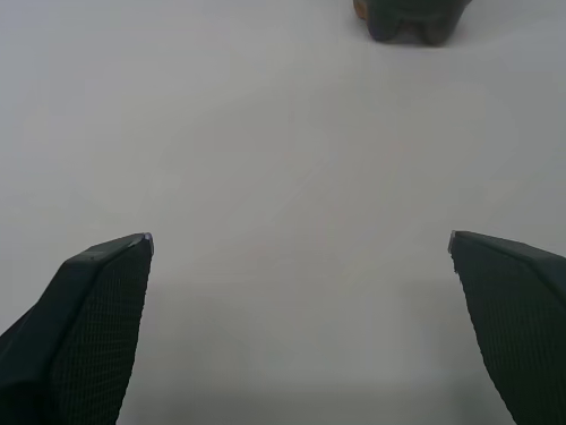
Input: I want the one farther from the camera, the point at (375,42) or the point at (503,319).
Output: the point at (375,42)
Input: Guess how far the point at (563,312) is from the lens. Use cm.
Output: ~6.7 cm
Input: Is the point at (462,33) located more distant from the camera compared to the point at (471,268)?
Output: yes
